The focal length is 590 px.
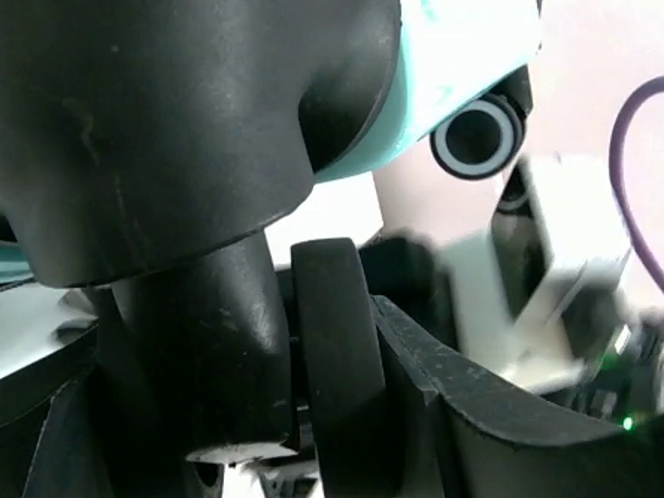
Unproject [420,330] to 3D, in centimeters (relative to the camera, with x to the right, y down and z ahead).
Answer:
(1.7, 1.6, 11.6)

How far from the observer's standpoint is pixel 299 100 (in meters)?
0.092

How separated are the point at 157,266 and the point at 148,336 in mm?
17

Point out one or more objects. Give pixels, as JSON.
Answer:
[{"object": "black wheel", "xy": [476, 139]}]

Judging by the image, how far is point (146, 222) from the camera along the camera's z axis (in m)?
0.076

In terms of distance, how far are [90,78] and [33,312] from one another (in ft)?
0.784

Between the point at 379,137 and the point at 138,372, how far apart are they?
0.224ft

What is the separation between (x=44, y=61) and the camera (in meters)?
0.069

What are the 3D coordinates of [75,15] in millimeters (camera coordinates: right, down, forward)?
(-32, -29, 68)

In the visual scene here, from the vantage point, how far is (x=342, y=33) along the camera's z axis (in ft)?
0.317

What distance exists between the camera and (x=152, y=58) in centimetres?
7.2

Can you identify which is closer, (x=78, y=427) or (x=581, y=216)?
(x=78, y=427)

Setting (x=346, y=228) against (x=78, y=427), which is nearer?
(x=78, y=427)

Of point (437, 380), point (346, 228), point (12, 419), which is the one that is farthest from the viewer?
point (346, 228)

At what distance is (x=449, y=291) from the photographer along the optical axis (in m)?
0.214

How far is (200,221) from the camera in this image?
0.077m

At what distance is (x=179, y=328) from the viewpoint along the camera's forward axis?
0.088 metres
